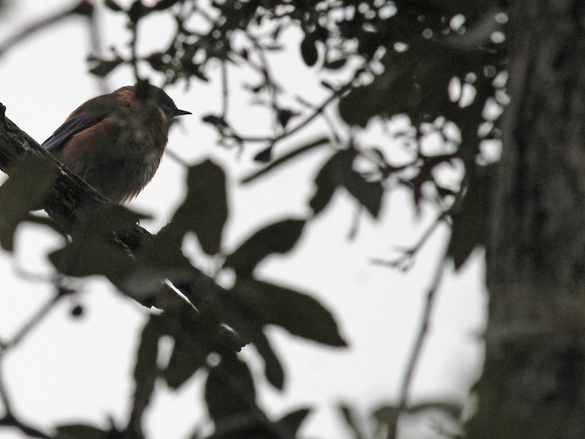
From the image, the width of the leaf at pixel (x=287, y=311) is estimated at 0.024 metres.
Between the leaf at pixel (x=287, y=311) and the thin branch at pixel (x=411, y=368), the distance is 0.096 metres.
The estimate for the length of the leaf at pixel (x=287, y=311) is 0.080 metres.
The leaf at pixel (x=287, y=311) lies at roughly 1.082 metres from the camera.
